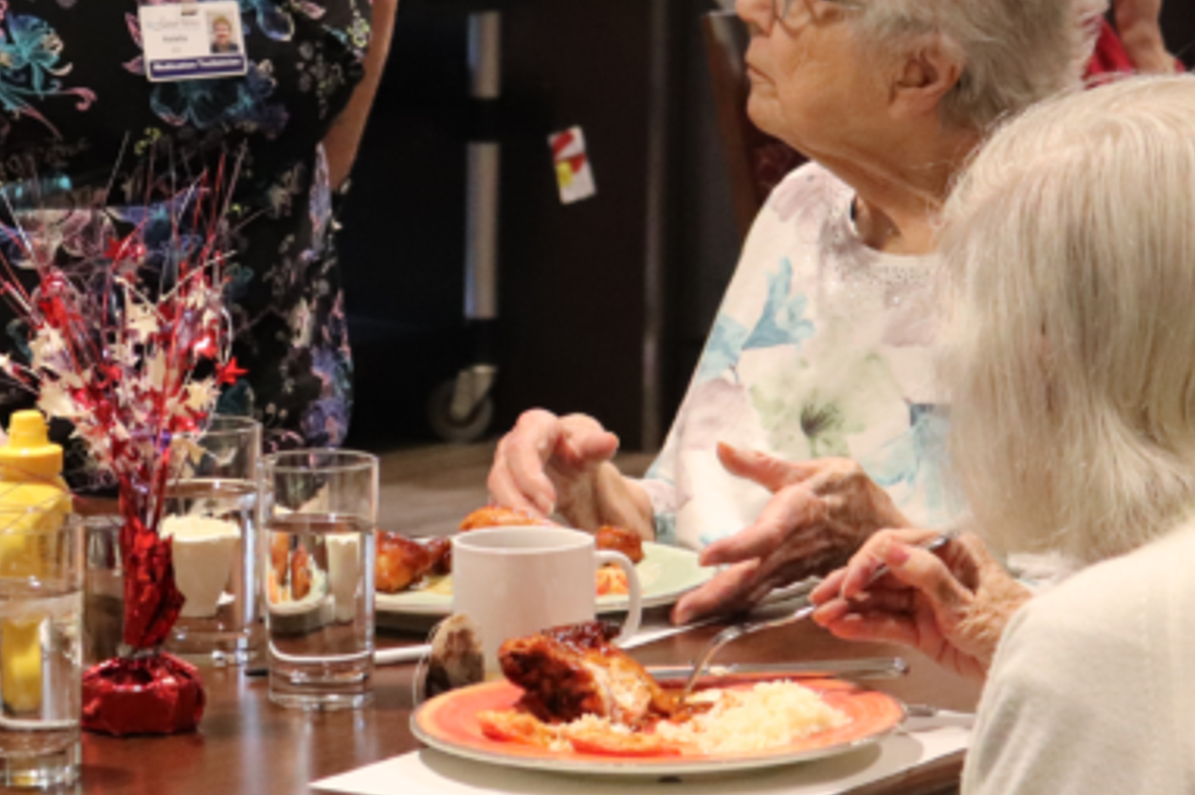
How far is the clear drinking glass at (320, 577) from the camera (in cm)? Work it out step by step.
Endpoints: (321, 448), (316, 707)
Physical size ≈ 16.4 cm
Apparent size = √((321 - 316)² + (707 - 448)²) = 259 px
Focal length ≈ 3480 px
Distance = focal length · physical size / apparent size = 3480 · 16.4 / 259 = 220.4 cm
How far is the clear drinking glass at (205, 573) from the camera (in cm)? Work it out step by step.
Endpoints: (209, 479), (214, 666)
Physical size ≈ 12.4 cm
Apparent size = √((214 - 209)² + (666 - 479)²) = 187 px
Distance = focal length · physical size / apparent size = 3480 · 12.4 / 187 = 230.8 cm
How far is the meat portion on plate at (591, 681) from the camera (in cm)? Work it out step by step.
Endpoints: (512, 683), (678, 696)
Physical size ≈ 10.0 cm
Apparent size = √((678 - 512)² + (696 - 683)²) = 167 px
Distance = focal length · physical size / apparent size = 3480 · 10.0 / 167 = 208.4 cm
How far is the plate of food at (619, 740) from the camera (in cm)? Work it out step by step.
Endpoints: (412, 716), (903, 712)
Physical size ≈ 29.3 cm
Apparent size = √((903 - 412)² + (716 - 712)²) = 491 px
Distance = focal length · physical size / apparent size = 3480 · 29.3 / 491 = 207.7 cm
